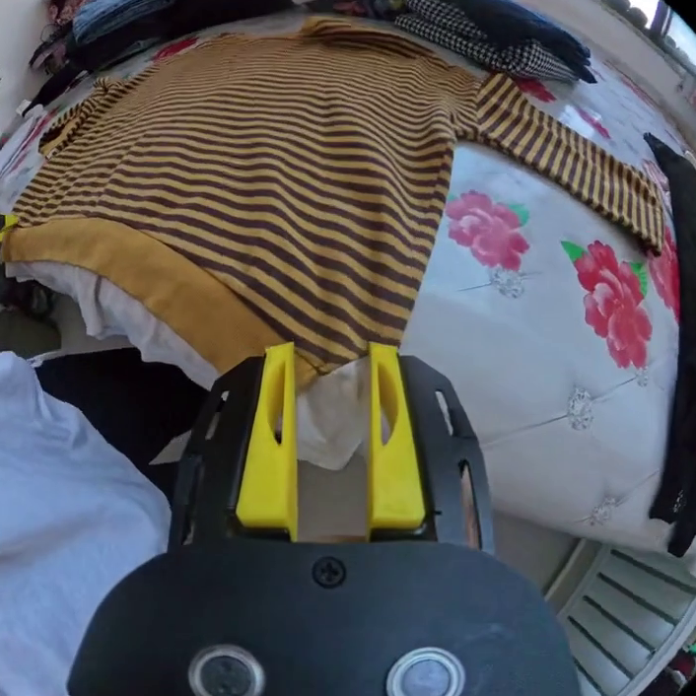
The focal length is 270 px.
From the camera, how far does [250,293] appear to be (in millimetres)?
190

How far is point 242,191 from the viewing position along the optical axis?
21.7 centimetres

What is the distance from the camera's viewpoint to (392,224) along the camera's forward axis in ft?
0.680

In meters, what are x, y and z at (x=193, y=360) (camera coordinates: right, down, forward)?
(-0.127, 0.010, 0.204)

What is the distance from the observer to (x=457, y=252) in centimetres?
22.4

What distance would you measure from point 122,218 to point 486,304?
36.3cm

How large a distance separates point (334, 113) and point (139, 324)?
0.305 m

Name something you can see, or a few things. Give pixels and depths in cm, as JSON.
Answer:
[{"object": "bed", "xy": [534, 349], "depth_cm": 20.4}]

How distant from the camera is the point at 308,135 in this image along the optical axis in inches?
9.46

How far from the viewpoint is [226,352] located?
0.629 feet

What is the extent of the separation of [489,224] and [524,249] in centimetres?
4.2

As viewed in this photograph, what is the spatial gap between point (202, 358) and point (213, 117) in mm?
307

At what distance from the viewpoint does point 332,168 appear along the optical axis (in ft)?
0.754

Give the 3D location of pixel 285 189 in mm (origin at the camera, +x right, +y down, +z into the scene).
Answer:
(-52, -141, 217)

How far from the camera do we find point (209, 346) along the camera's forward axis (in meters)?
0.193
